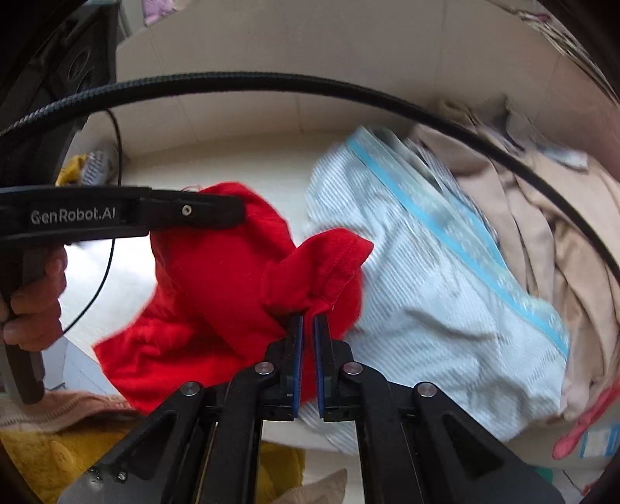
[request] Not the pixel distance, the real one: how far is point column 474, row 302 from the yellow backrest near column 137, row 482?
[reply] can't see any yellow backrest
